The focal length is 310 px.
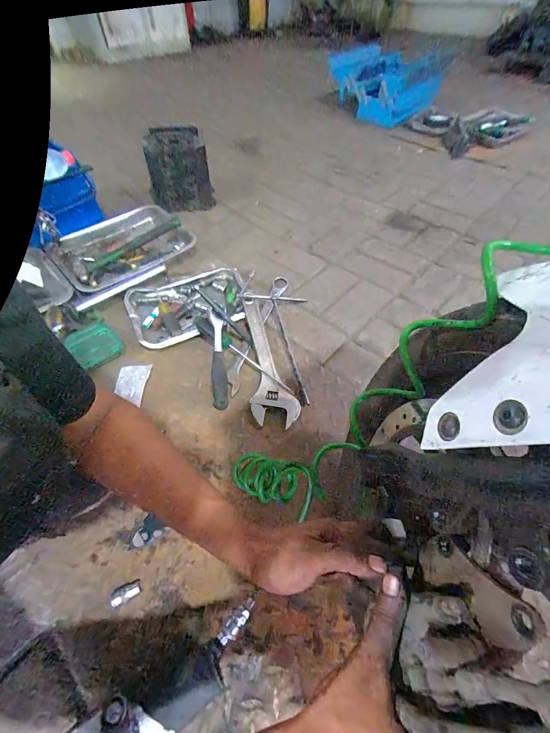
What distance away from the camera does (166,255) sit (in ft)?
2.948

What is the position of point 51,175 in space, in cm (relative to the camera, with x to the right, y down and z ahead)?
(-56.0, -47.8, 77.6)

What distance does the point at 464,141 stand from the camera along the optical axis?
2.096 metres

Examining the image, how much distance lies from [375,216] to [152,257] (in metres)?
0.723

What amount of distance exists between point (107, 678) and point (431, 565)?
0.454 meters

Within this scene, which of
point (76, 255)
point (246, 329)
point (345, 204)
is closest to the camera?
point (246, 329)

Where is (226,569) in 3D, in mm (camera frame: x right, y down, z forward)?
(-76, 317, 485)

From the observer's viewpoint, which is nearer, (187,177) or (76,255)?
(76,255)

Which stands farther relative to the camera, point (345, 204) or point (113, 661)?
point (345, 204)

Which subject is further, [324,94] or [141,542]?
[324,94]

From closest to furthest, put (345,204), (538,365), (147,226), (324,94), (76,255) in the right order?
(538,365) < (76,255) < (147,226) < (345,204) < (324,94)

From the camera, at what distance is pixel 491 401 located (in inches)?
8.02

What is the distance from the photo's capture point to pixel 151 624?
444mm

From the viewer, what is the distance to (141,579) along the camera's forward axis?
18.56 inches

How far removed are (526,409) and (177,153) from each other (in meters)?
1.130

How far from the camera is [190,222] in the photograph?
1016 mm

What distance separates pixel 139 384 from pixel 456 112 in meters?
2.374

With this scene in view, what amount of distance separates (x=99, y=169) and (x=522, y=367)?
52.56 inches

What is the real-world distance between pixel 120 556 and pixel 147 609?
8.9 cm

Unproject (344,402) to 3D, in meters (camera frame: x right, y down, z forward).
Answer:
(0.151, 0.077, 0.670)

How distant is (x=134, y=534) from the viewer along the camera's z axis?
509mm

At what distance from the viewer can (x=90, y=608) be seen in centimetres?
44.8

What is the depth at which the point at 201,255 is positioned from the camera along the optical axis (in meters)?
0.983
